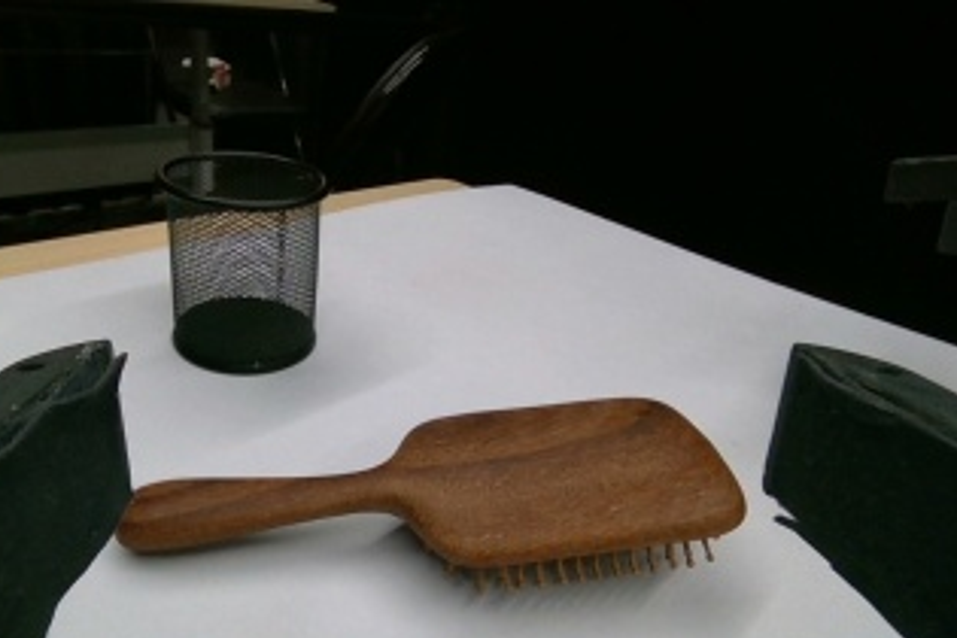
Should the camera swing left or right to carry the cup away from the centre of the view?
right
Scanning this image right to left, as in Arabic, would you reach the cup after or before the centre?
after
